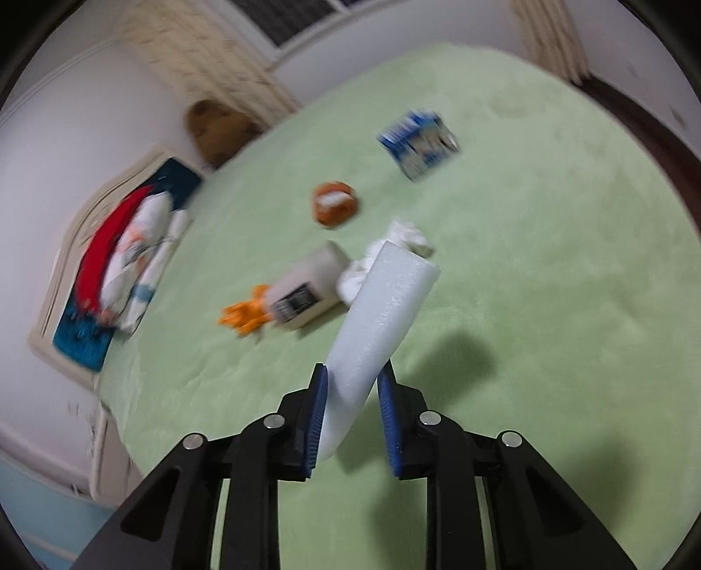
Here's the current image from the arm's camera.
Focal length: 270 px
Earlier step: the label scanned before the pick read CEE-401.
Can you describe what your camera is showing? My gripper is over a bed with a pale green sheet, where several small items are scattered, with pillows by the headboard and a curtained window behind.
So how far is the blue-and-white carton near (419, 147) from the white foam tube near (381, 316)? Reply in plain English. roughly 239 millimetres
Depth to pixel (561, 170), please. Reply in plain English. Approximately 160 millimetres.
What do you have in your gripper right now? I am holding a white foam-like cylinder.
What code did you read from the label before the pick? The label read CEE-401.
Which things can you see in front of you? White foam-like cylinder, beige bottle-like container, orange toy-like item, white crumpled wad, round orange-brown item, blue-and-white packet, brown plush-like item, pillows, headboard, curtains
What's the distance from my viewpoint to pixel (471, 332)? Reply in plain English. Roughly 150 millimetres from the viewpoint.
